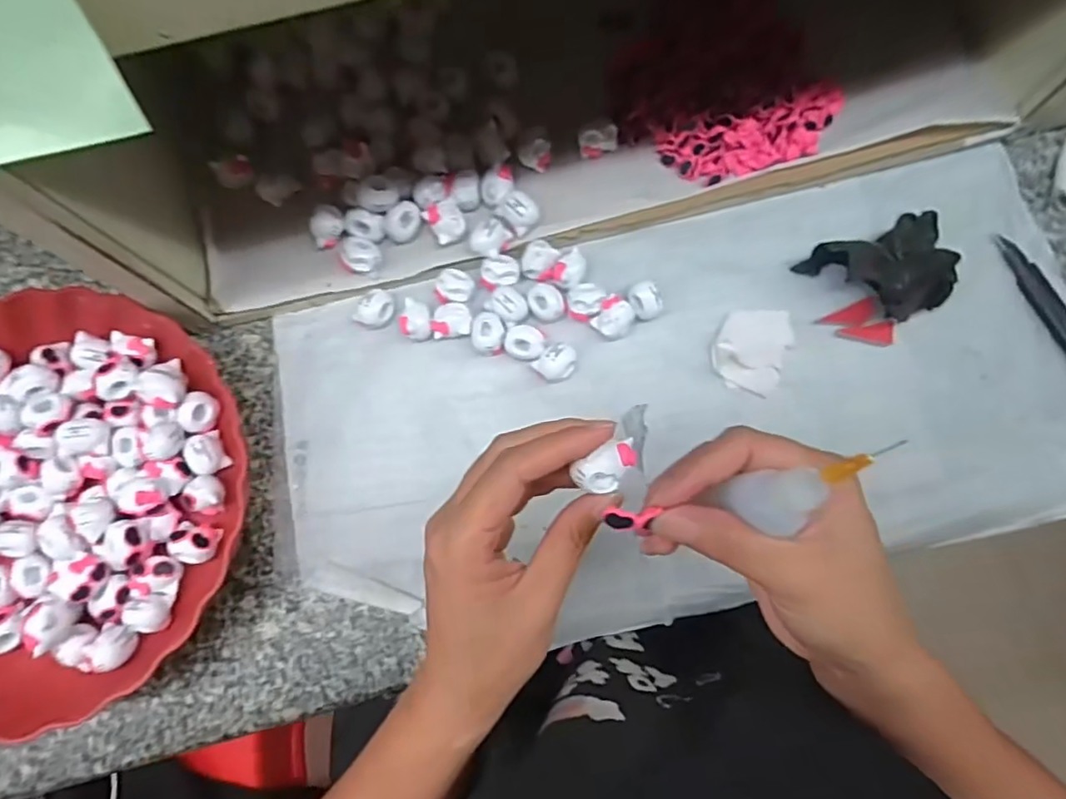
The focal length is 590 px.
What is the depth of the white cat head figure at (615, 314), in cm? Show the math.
Edge pixels: (626, 300), (602, 336)
Physical size ≈ 2.8 cm
Size in pixels = √((626 - 602)² + (336 - 300)²) = 43 px
Distance = focal length × physical size / size in pixels = 590 × 2.8 / 43 = 38.4 cm
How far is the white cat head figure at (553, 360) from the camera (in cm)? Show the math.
Edge pixels: (541, 377), (573, 347)
Physical size ≈ 2.7 cm
Size in pixels = √((573 - 541)² + (377 - 347)²) = 44 px
Distance = focal length × physical size / size in pixels = 590 × 2.7 / 44 = 36.2 cm
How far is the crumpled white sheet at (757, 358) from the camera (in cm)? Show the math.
Edge pixels: (761, 309), (761, 396)
Physical size ≈ 5.5 cm
Size in pixels = 396 - 309 = 87 px
Distance = focal length × physical size / size in pixels = 590 × 5.5 / 87 = 37.3 cm
